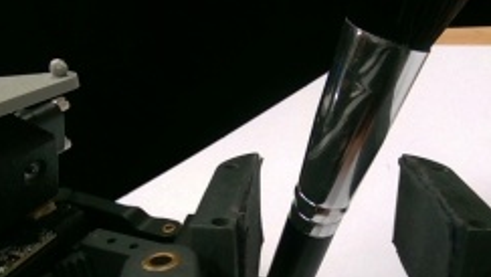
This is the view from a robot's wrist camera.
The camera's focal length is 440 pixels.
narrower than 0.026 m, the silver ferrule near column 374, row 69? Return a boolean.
true
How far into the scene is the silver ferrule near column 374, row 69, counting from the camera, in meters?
0.077 m
